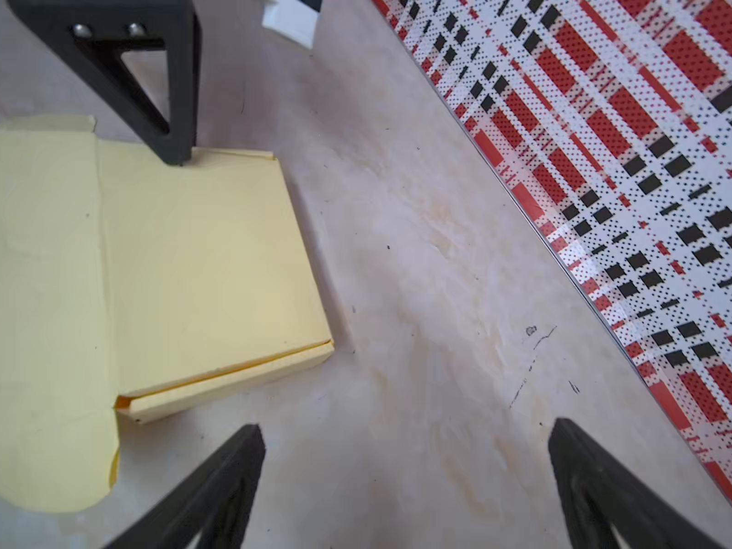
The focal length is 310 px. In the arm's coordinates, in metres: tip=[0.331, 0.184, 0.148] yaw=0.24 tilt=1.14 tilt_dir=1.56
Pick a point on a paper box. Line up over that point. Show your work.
Paper box: pixel (151, 300)
Where the gripper would land: (296, 471)
Gap right in the image ≈ -0.095 m
Gap up in the image ≈ 0.063 m
Image right, in the arm's axes = (cos(yaw), sin(yaw)) = (cos(0.24), sin(0.24)) = (0.971, 0.238)
Image up, in the arm's axes = (-sin(yaw), cos(yaw)) = (-0.238, 0.971)
Move = gap right * image right + gap up * image up = -0.095 * (0.971, 0.238) + 0.063 * (-0.238, 0.971) = (-0.107, 0.039) m
Target = tip + move = (0.331, 0.184) + (-0.107, 0.039) = (0.224, 0.223) m
Distance to move = sqrt((-0.107)^2 + 0.039^2) = 0.114 m
Lined up before the move (within 0.02 m)? 0.114 >= 0.02, so no
